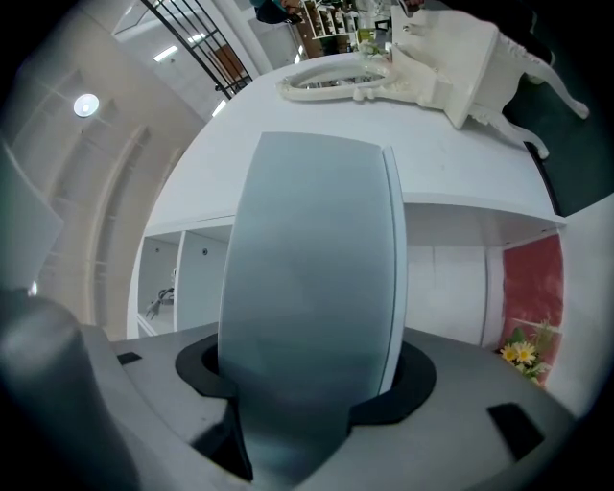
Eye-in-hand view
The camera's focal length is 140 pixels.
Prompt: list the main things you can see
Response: Pale grey-blue panel, white shelf unit, ornate white furniture piece, flowers, cable, ceiling lights

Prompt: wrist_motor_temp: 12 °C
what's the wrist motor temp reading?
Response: 12 °C

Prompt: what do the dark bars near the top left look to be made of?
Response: They look like they're made of metal.

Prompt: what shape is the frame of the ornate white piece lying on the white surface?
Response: It's a rounded oval frame.

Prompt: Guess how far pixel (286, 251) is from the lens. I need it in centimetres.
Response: 6.6

